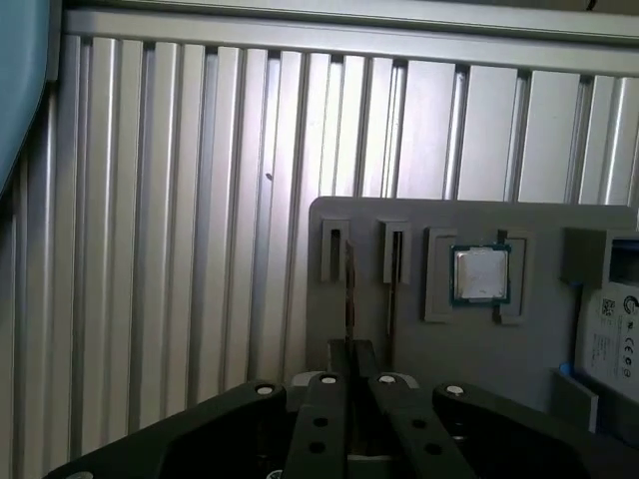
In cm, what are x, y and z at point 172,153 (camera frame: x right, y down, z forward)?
(-9.5, -5.8, 25.3)

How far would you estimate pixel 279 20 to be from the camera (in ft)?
0.822

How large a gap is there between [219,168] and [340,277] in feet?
0.344

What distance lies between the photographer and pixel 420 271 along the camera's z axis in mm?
247

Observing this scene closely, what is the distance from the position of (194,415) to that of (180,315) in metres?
0.180

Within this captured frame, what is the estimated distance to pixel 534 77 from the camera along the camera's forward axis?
9.66 inches

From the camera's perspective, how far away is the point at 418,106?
0.248 metres

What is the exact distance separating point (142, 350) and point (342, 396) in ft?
0.678

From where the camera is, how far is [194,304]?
0.858 ft

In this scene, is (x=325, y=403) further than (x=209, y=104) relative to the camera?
No

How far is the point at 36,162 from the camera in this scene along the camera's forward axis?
0.254 meters

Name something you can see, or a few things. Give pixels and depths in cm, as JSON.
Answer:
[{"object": "grey parts tray", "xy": [439, 349], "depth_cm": 25.5}, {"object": "square metal-topped processor chip", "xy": [481, 274], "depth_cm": 23.8}]

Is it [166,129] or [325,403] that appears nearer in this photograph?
[325,403]

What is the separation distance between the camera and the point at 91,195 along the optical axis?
25.5cm

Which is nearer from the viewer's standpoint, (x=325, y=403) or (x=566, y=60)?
(x=325, y=403)

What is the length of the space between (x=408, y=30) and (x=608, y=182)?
161 millimetres

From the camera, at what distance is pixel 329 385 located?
111 millimetres

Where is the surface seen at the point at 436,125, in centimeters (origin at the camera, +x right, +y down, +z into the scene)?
(7.4, -7.5, 24.9)
